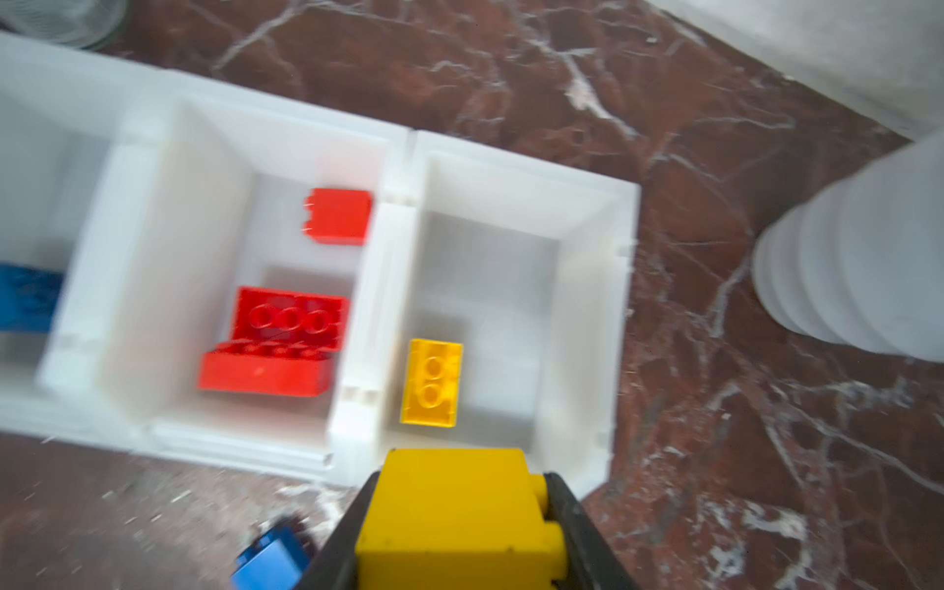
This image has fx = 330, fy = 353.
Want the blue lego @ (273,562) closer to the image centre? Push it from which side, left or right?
left
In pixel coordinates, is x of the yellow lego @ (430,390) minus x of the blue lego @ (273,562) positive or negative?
positive
